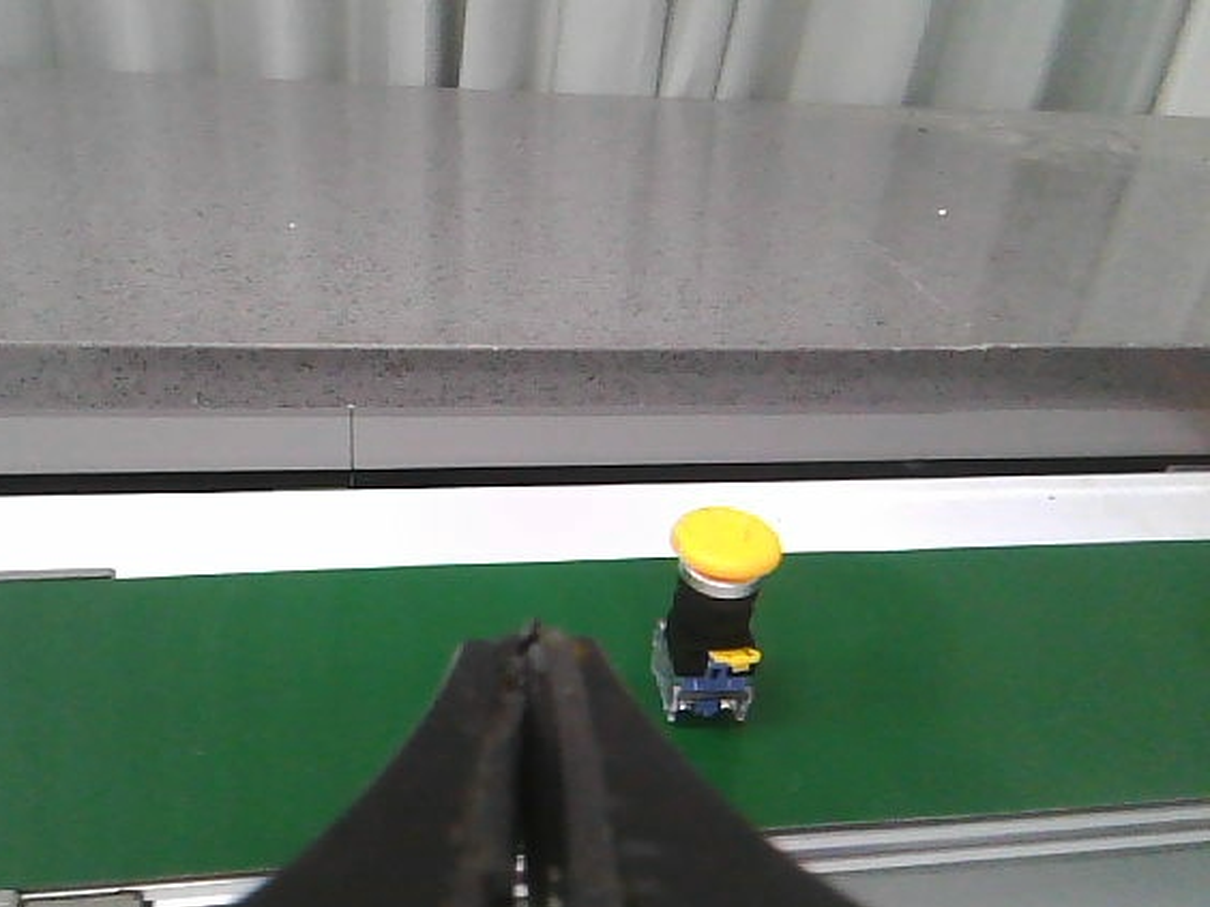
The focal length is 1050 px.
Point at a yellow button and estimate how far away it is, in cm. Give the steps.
Position in the image: (726, 545)
Edges: (672, 533), (781, 555)
Apparent size = √((781 - 672)² + (555 - 533)²) = 111 px
True size ≈ 3.7 cm
Distance = focal length × true size / apparent size = 1050 × 3.7 / 111 = 35.0 cm
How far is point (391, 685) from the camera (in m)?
0.394
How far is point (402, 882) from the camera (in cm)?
7.0
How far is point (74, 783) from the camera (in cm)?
34.5
